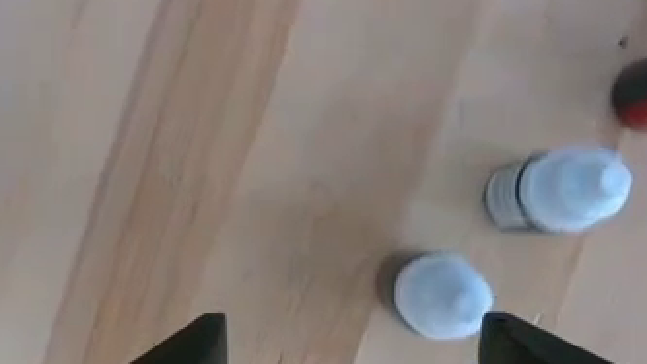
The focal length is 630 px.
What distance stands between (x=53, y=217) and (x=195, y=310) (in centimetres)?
4.3

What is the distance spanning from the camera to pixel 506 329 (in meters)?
0.101

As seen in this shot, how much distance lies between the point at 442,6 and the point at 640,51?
54mm

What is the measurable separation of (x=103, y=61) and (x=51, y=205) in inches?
1.52

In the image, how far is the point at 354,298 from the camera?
16.0 cm

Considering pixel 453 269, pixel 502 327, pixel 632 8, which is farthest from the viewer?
pixel 632 8

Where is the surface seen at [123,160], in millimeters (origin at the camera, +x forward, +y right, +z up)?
(160, -51, 5)

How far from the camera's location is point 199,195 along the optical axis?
16.0 cm

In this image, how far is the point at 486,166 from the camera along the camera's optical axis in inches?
6.51

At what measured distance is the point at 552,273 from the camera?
164mm

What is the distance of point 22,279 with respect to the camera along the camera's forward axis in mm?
155

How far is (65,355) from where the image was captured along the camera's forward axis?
15.4cm

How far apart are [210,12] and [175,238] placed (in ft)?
0.190

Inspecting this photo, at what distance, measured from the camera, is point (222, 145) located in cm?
16.2

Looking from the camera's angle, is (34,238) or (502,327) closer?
(502,327)

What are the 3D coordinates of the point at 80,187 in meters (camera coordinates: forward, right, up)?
(0.158, -0.061, -0.002)

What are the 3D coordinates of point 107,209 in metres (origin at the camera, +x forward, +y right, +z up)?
(0.158, -0.054, -0.007)

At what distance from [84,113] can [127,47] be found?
0.78 inches

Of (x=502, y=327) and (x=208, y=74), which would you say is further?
(x=208, y=74)

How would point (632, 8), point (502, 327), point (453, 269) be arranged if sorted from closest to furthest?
point (502, 327), point (453, 269), point (632, 8)

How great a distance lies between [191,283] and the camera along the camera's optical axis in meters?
0.157
